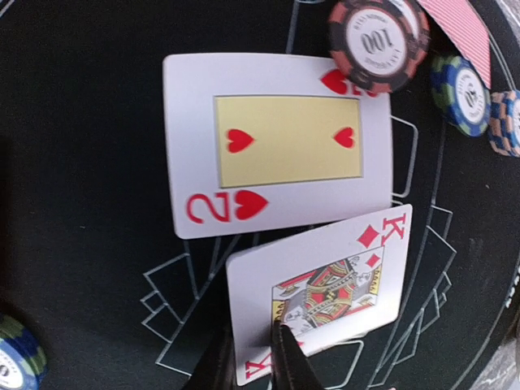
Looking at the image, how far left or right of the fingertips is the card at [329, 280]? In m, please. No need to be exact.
0.03 m right
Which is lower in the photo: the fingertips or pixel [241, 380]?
pixel [241, 380]
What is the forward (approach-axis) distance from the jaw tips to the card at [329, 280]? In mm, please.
about 15 mm
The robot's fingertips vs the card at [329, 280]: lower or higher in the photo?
lower
